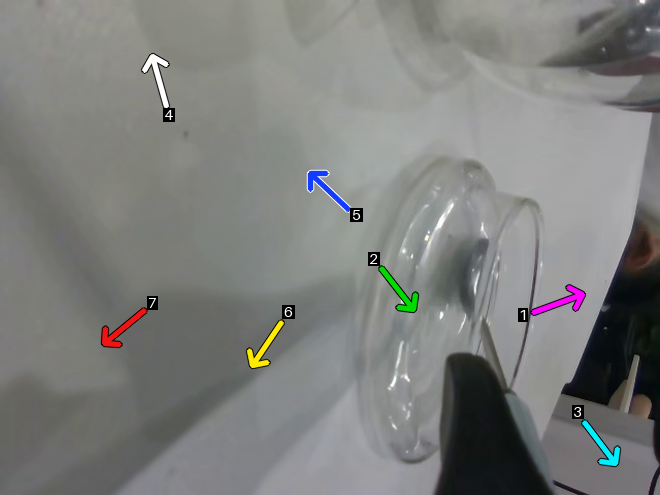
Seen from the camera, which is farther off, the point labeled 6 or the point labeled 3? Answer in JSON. {"value": "point labeled 3"}
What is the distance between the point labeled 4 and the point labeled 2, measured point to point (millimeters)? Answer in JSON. {"value_mm": 118}
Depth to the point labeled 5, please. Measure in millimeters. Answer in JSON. {"value_mm": 123}
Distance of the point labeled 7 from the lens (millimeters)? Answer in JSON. {"value_mm": 86}
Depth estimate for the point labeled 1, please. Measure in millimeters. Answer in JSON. {"value_mm": 512}
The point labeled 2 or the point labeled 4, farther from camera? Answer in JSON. {"value": "point labeled 2"}
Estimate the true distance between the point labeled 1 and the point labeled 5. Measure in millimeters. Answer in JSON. {"value_mm": 441}
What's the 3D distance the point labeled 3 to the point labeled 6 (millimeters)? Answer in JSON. {"value_mm": 1944}
